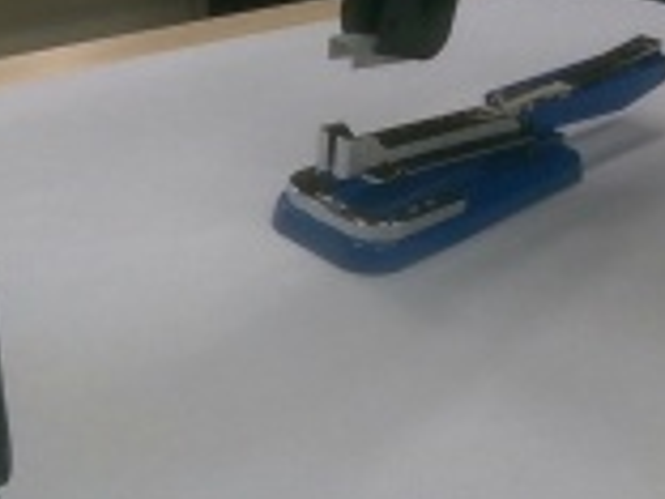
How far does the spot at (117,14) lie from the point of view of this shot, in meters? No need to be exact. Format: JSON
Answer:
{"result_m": 1.81}
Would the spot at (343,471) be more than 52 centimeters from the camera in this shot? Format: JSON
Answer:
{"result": false}
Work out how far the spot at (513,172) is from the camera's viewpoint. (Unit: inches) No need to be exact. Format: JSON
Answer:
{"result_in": 14}
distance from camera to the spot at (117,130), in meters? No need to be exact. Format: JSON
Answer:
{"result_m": 0.40}
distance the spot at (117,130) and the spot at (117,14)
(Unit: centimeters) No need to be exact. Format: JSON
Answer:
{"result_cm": 150}
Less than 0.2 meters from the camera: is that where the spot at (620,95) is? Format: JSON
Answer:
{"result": false}
